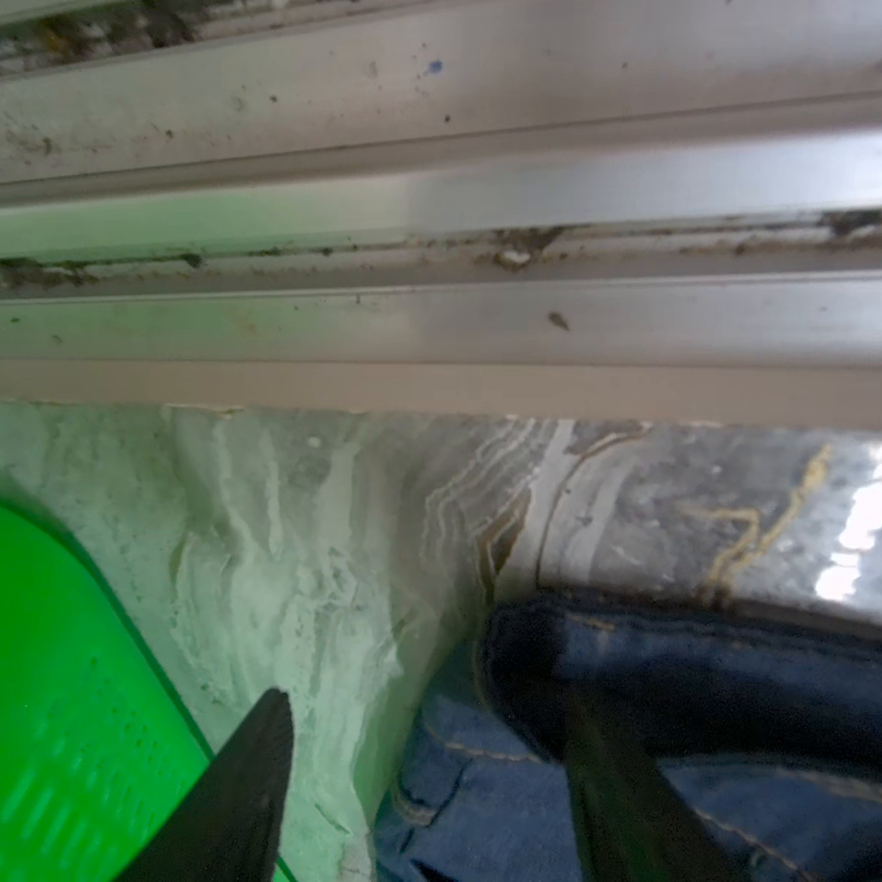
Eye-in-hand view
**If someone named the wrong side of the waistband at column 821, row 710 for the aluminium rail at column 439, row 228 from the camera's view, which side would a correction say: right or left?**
left

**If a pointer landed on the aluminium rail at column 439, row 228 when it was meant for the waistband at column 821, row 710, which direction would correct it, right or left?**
right

